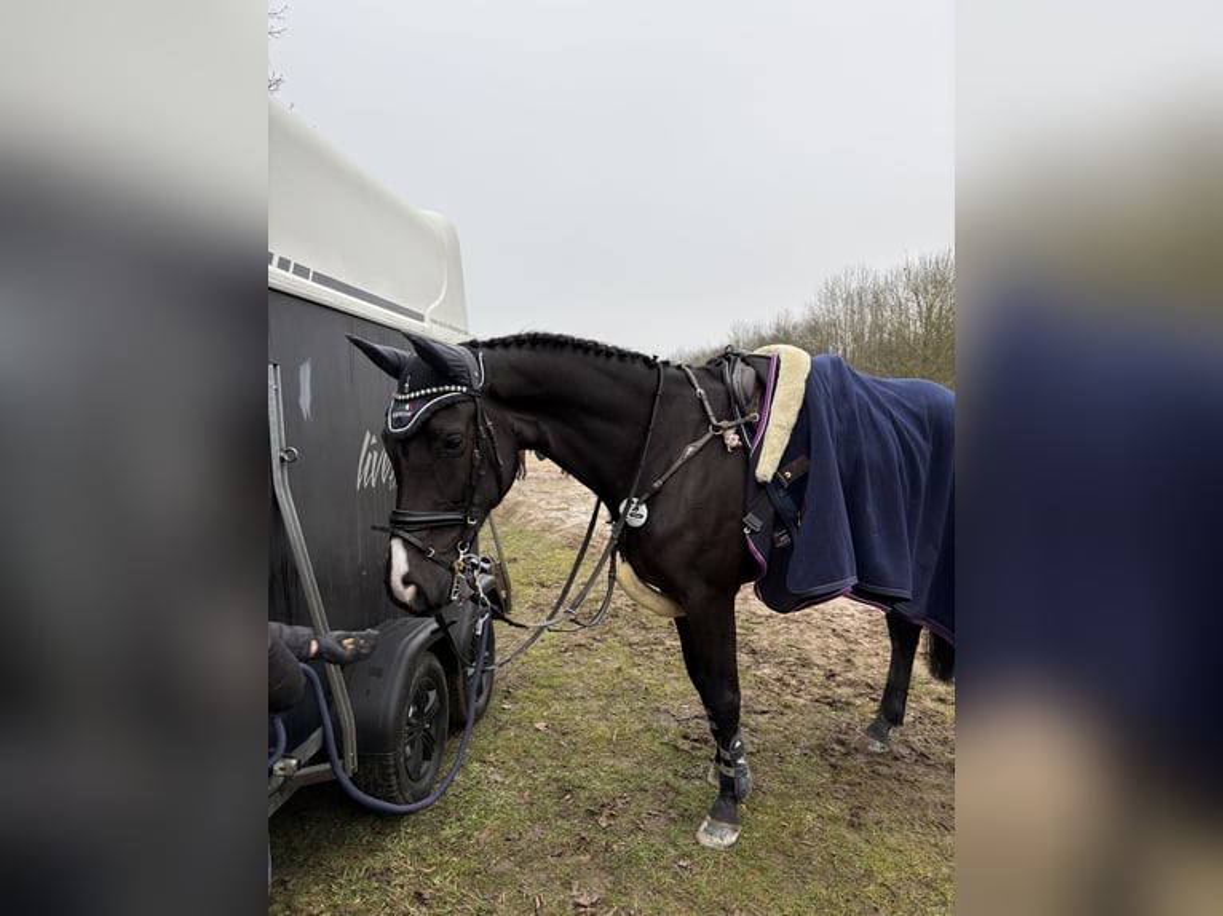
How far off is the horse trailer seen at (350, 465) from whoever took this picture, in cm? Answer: Approximately 241.1 centimeters.
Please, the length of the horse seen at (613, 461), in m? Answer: Approximately 2.180 meters.
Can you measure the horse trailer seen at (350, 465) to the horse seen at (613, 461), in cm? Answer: Approximately 94.5 centimeters.
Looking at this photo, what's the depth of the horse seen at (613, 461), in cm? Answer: Approximately 226.1 centimeters.
